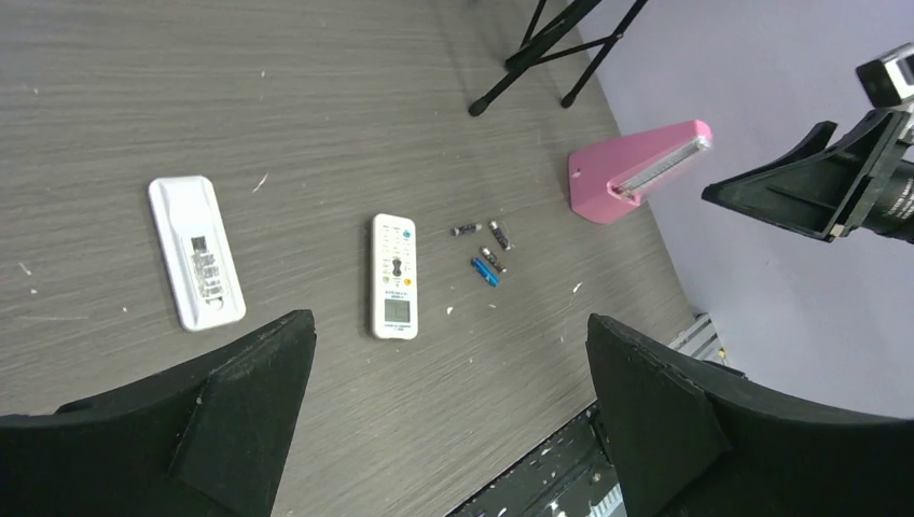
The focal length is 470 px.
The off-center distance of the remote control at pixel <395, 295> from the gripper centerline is 2.3 in left.
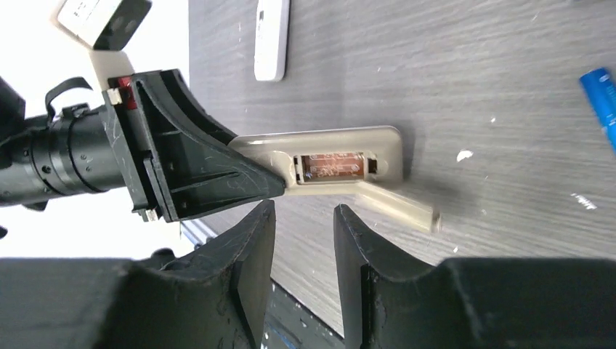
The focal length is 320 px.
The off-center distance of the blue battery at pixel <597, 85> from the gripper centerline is 5.2 in right.
